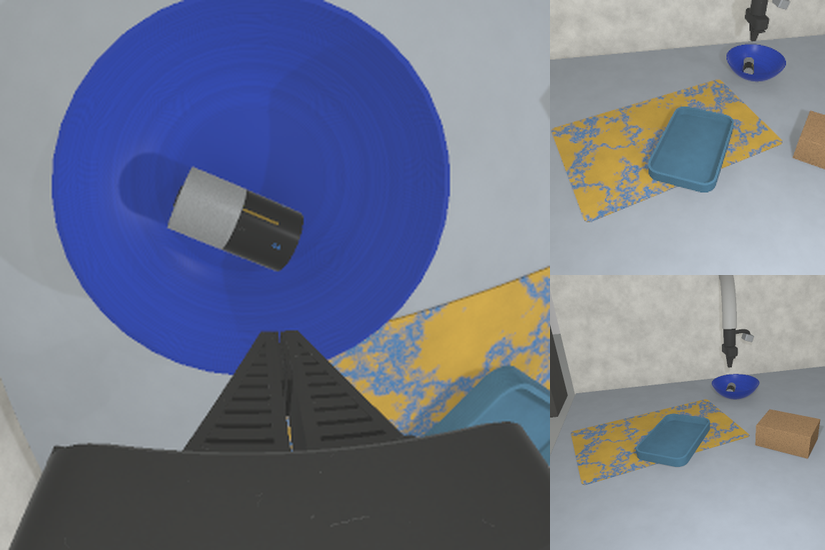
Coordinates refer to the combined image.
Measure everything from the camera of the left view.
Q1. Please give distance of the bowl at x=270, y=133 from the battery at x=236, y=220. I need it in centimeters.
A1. roughly 5.4 centimeters

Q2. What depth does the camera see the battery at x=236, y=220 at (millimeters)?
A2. roughly 175 millimeters

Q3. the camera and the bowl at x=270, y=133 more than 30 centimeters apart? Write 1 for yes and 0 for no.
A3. 0

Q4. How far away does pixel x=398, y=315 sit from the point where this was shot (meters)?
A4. roughly 0.257 meters

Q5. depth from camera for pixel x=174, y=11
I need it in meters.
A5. roughly 0.119 meters

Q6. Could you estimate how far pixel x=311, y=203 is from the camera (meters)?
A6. roughly 0.210 meters

